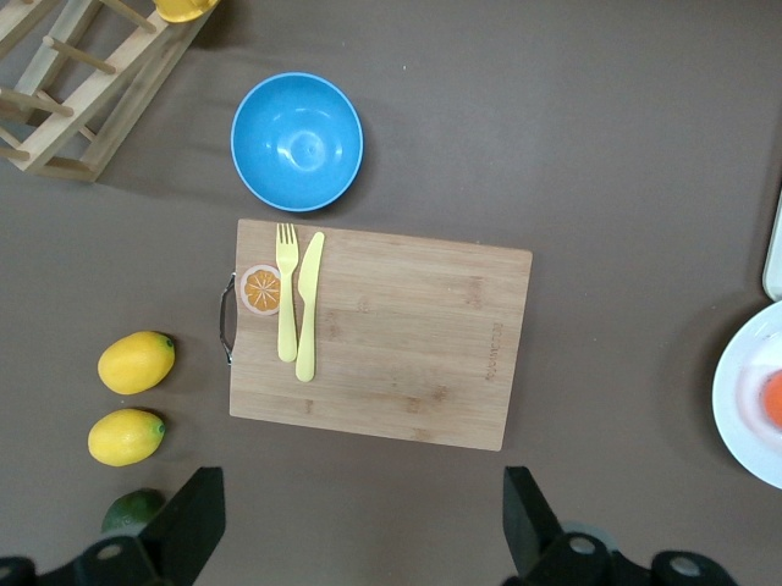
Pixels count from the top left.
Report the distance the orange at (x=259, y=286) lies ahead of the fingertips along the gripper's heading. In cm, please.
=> 37.7 cm from the fingertips.
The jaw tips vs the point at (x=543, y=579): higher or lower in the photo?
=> In the photo, the jaw tips appear higher than the point at (x=543, y=579).
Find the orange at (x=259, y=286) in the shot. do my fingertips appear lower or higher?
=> In the shot, the fingertips appear lower than the orange at (x=259, y=286).
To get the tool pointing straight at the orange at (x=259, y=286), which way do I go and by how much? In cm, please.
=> 14.4 cm to the left and 4.3 cm up.
